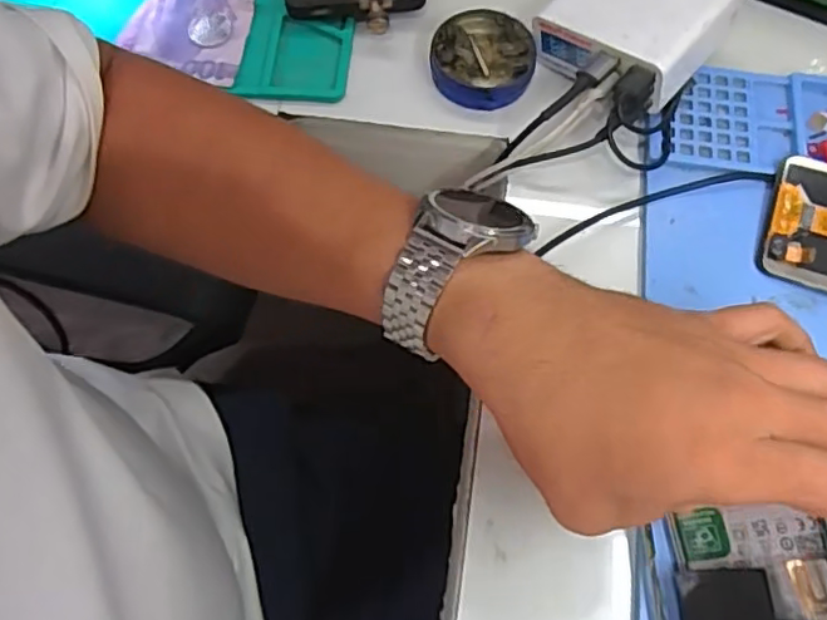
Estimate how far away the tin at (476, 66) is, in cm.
43.5
